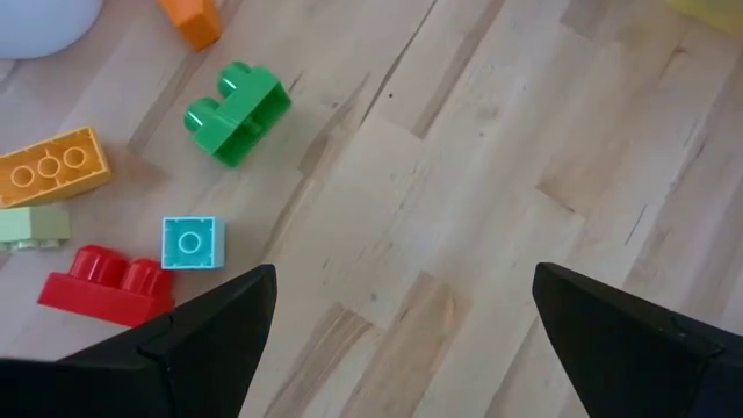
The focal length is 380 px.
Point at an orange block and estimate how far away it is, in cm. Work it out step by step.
Position in the image: (51, 166)
Edge pixels: (39, 143), (59, 199)
Span in pixels = sqrt((59 - 39)^2 + (199 - 143)^2) = 59 px
True span ≈ 3.6 cm
Distance from the camera = focal length * true span / span in pixels = 380 * 3.6 / 59 = 23.2 cm
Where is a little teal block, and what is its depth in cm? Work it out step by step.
Position in the image: (189, 243)
Edge pixels: (192, 216), (192, 268)
Span in pixels = 268 - 216 = 52 px
True span ≈ 3.2 cm
Distance from the camera = focal length * true span / span in pixels = 380 * 3.2 / 52 = 23.4 cm
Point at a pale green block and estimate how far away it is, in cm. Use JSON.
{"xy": [33, 224], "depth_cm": 22.0}
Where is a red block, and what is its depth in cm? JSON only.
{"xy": [105, 286], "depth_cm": 22.0}
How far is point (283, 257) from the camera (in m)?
0.257
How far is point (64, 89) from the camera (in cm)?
25.8
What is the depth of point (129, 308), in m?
0.218
